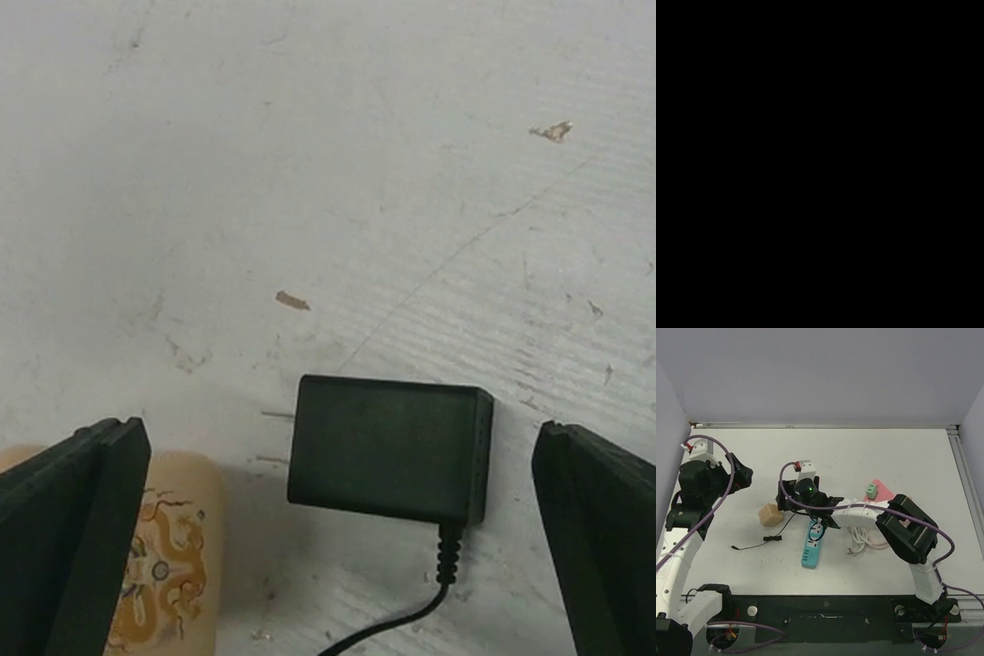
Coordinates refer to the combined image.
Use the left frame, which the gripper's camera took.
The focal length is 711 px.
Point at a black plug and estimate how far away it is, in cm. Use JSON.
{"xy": [392, 449], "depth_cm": 17.9}
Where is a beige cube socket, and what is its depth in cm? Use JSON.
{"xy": [157, 570], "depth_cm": 16.7}
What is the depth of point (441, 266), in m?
0.209
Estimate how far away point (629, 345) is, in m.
0.187
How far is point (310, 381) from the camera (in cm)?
18.9
